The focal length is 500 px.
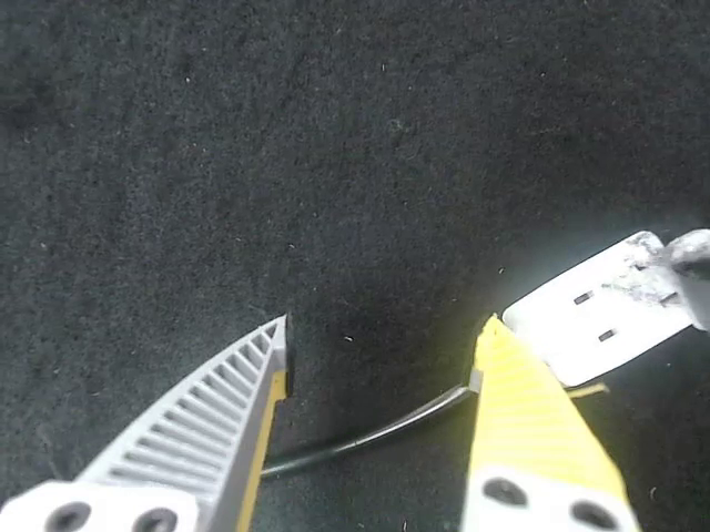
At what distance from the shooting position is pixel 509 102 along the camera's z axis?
0.162 meters

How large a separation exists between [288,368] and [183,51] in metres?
0.104

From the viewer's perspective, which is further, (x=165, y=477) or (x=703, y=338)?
(x=703, y=338)

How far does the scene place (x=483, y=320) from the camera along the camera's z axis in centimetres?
15.5

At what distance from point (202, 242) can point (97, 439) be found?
0.208 ft

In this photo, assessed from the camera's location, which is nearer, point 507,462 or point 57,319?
point 507,462

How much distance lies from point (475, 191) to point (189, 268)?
0.091 metres

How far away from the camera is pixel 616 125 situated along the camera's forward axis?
0.164m

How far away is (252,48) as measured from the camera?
159 mm

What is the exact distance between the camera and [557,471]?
0.079 meters

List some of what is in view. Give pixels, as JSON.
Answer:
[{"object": "thin black cord", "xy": [368, 438]}]

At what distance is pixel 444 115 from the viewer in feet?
0.527

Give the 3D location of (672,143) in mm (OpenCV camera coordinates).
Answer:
(107, -37, 164)

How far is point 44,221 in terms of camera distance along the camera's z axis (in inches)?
5.89

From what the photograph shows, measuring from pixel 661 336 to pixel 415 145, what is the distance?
9.1cm

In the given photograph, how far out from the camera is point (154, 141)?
15.4 cm

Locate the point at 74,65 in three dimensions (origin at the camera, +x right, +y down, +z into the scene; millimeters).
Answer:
(-81, -59, 155)
